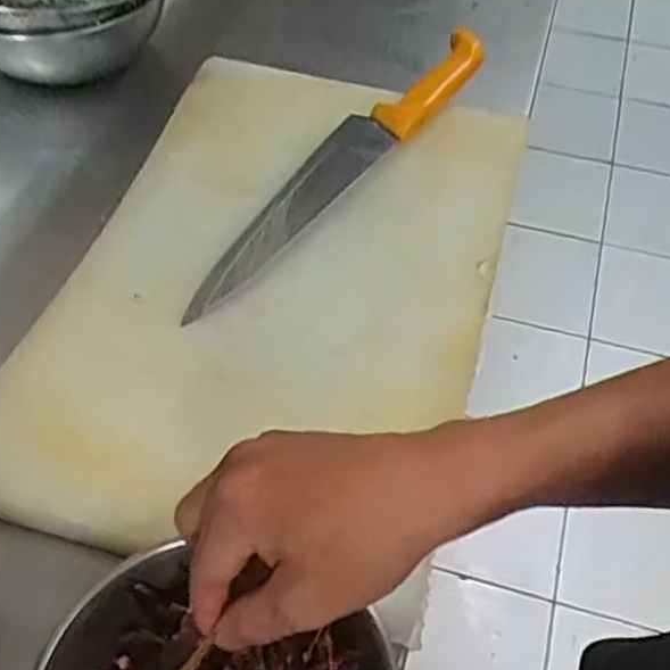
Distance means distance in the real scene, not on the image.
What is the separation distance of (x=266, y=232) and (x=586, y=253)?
147.7cm

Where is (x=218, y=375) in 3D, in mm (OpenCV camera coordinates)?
(-78, 28, 525)

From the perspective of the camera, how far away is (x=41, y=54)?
72.7 cm

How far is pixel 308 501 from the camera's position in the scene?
1.001 ft

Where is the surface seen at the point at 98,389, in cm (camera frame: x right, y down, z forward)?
(-15.5, 3.6, 51.3)

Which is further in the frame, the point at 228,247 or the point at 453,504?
the point at 228,247

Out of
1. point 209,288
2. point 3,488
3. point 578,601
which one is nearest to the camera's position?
point 3,488

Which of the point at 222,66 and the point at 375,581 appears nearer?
the point at 375,581

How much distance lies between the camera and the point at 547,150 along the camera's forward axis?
2016mm

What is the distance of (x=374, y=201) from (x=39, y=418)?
0.304 m

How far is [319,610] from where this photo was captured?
306 mm

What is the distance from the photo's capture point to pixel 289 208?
618 mm

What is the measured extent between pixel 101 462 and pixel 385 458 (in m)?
0.228

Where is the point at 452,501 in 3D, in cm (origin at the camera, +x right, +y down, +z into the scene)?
(4.6, 6.5, 30.6)

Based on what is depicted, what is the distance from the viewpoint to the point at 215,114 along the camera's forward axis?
698 millimetres

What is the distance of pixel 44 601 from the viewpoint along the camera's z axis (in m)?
0.485

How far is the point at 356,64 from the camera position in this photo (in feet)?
3.155

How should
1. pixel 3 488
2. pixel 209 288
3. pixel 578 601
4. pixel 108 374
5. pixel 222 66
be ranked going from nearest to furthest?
1. pixel 3 488
2. pixel 108 374
3. pixel 209 288
4. pixel 222 66
5. pixel 578 601

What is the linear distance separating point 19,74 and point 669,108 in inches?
74.93

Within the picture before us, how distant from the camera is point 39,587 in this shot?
1.597 feet

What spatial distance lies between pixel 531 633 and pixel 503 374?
0.532 metres

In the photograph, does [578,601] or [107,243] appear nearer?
[107,243]

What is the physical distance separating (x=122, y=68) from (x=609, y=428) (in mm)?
631
